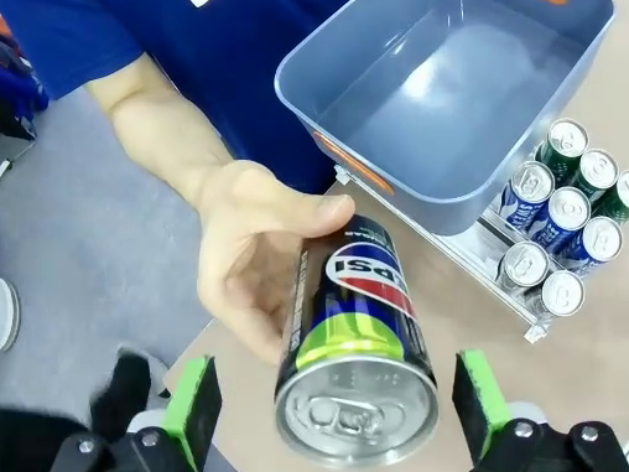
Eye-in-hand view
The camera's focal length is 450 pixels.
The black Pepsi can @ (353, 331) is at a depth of 12.1 cm.
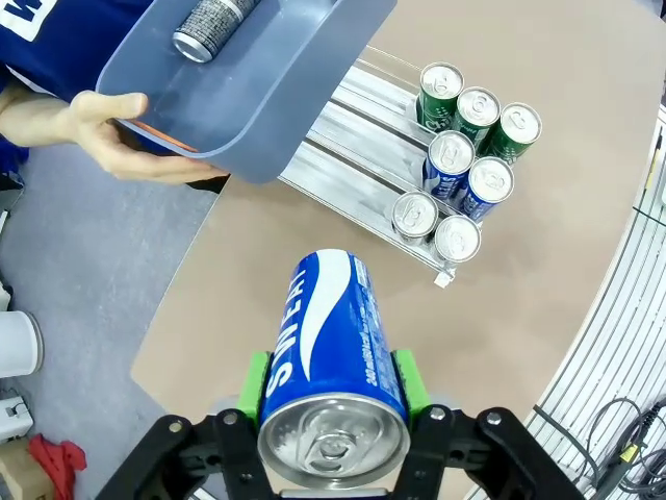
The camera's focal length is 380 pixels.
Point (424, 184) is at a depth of 49.6 cm.
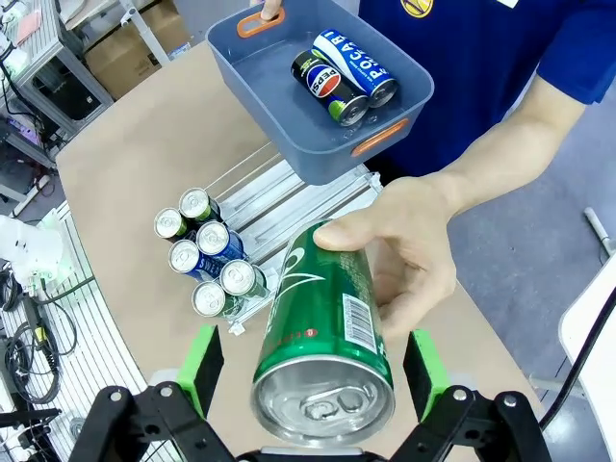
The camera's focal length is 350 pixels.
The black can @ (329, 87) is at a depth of 40.8 cm.
